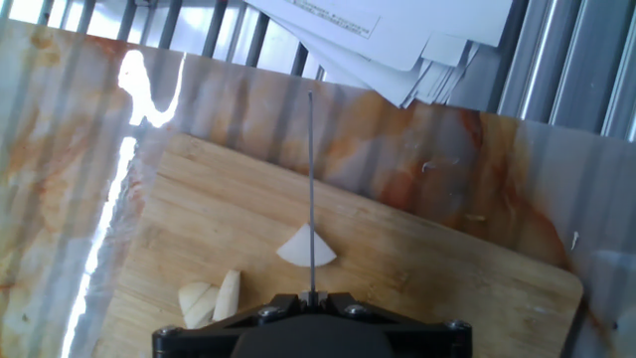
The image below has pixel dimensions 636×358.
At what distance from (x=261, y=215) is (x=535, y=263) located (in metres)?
0.206

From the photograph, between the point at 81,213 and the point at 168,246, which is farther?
the point at 81,213

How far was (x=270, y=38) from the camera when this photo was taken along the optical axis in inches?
14.90

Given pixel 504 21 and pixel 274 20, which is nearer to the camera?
pixel 504 21

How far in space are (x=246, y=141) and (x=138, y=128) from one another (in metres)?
0.097

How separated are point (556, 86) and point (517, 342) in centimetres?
19.5

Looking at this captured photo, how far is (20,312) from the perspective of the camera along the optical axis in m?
0.395

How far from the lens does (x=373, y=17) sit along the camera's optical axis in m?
0.358

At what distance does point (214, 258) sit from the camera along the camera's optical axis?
35.6 centimetres

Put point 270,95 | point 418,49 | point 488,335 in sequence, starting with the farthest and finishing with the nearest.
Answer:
1. point 270,95
2. point 418,49
3. point 488,335

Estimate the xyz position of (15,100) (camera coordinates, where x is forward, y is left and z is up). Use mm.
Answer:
(404, 275, 66)

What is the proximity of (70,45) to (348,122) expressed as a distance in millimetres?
258

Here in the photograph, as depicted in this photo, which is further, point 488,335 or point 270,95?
point 270,95

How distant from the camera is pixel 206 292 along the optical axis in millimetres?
349

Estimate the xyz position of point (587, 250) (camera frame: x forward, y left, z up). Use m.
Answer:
(0.337, -0.199, -0.056)

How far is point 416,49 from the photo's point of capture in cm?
35.0

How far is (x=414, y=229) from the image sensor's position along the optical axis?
0.338 metres

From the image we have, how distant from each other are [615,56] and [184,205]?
0.354 meters

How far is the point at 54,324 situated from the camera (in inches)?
15.35

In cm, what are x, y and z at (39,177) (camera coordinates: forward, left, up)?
(39.8, 24.9, -0.2)

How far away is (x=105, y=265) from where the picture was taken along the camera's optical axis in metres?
0.386

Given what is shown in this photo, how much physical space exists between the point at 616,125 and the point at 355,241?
0.707ft

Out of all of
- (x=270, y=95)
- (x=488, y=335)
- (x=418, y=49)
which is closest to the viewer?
(x=488, y=335)
